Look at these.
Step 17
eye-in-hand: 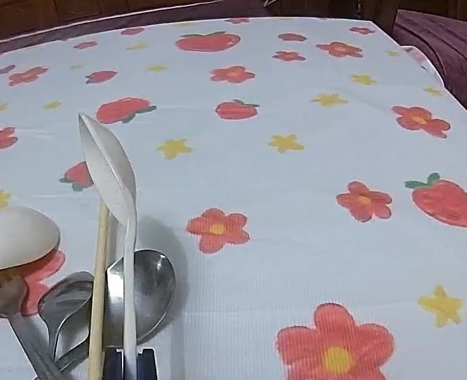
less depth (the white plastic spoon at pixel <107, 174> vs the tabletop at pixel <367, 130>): the white plastic spoon
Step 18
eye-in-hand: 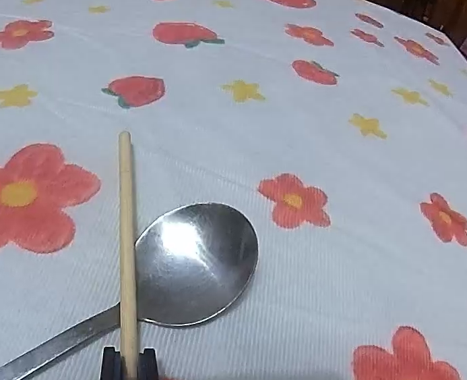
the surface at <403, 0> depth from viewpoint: 0.567 m
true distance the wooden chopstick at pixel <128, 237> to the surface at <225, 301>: 0.043 m
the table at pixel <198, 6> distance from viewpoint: 0.355 m
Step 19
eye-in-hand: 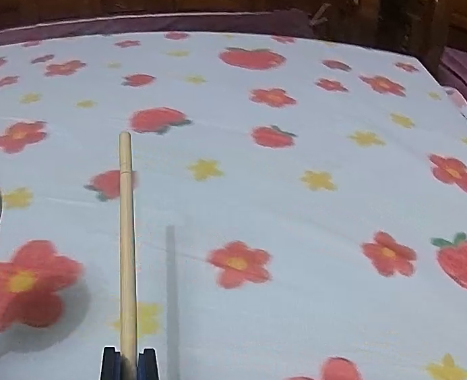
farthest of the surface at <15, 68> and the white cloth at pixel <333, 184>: the surface at <15, 68>
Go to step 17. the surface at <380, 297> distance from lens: 0.195 m
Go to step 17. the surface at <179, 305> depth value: 0.193 m
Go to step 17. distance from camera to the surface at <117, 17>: 1.073 m
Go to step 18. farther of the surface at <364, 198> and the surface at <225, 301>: the surface at <364, 198>
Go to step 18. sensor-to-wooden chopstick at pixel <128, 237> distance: 0.147 m
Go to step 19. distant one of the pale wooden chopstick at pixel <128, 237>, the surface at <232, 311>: the surface at <232, 311>
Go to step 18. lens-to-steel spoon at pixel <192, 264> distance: 0.138 m
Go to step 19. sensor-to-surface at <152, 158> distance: 0.308 m
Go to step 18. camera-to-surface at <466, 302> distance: 0.174 m
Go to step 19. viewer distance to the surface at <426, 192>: 0.297 m
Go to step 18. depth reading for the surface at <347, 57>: 0.336 m
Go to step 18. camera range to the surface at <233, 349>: 0.133 m
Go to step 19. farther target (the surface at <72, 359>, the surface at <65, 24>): the surface at <65, 24>
